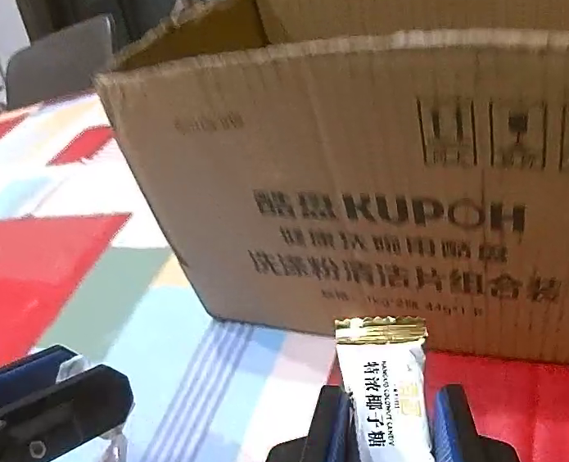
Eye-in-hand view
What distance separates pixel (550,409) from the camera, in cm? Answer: 18.3cm
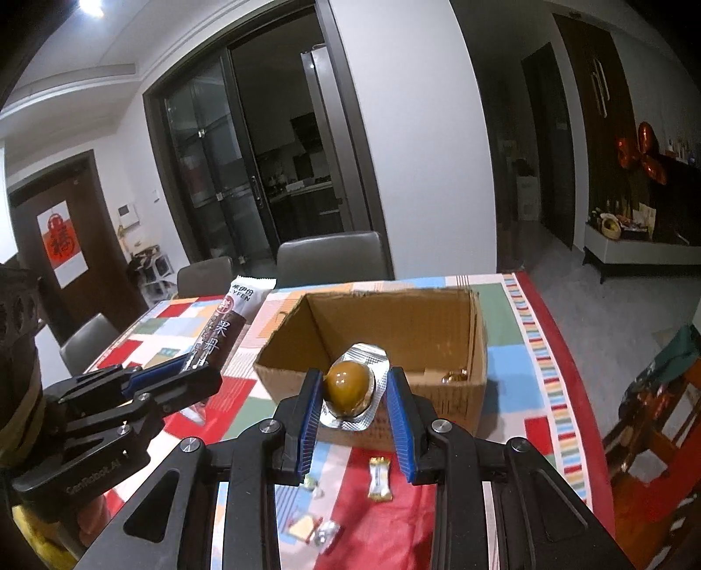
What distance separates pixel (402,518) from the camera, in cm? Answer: 22.1cm
